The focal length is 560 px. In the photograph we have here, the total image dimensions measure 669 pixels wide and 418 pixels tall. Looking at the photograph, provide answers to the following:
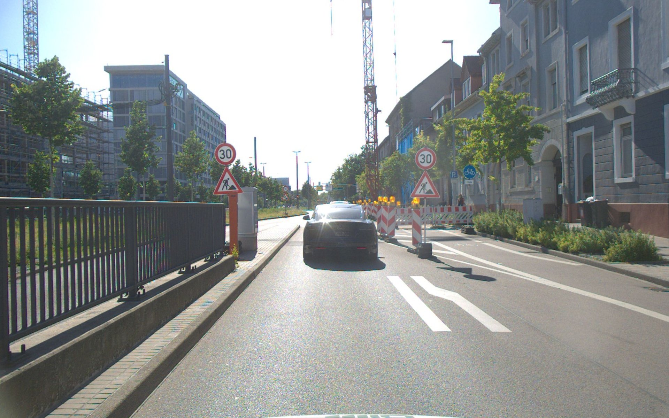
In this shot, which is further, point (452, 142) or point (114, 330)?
point (452, 142)

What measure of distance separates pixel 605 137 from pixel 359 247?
14.4m

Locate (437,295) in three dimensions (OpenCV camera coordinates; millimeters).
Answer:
(1632, 1439, 9466)

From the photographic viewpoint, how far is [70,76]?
18.7m

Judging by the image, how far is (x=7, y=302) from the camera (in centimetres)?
361

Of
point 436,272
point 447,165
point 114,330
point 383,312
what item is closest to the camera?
point 114,330

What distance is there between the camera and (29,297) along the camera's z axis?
12.8ft

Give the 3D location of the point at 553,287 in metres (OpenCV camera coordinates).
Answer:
(3.95, 1.45, 10.40)

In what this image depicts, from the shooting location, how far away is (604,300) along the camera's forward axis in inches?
362

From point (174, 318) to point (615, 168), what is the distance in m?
20.1

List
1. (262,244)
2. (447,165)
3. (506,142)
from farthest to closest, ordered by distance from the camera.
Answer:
(447,165) → (506,142) → (262,244)

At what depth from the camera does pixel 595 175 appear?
2376cm

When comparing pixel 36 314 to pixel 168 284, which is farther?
pixel 168 284

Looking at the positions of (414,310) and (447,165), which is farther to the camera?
(447,165)

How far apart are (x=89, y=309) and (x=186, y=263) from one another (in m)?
3.44

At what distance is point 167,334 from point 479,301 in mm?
5014

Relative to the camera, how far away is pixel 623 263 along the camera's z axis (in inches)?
513

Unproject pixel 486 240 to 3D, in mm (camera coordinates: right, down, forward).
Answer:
(5489, 1234, 21109)

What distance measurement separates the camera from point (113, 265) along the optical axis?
5.38m

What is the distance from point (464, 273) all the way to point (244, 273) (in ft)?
15.7

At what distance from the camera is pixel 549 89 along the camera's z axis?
2883 centimetres

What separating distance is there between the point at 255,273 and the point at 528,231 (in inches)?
464

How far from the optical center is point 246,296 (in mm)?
9076
